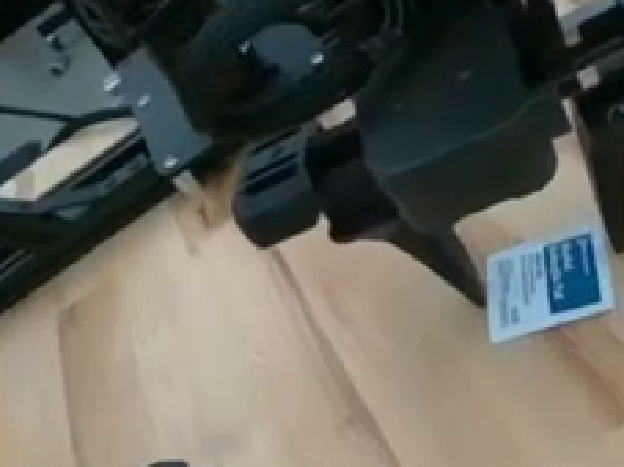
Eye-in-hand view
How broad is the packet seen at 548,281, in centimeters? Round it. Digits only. 5
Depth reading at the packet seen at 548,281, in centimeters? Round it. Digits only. 36
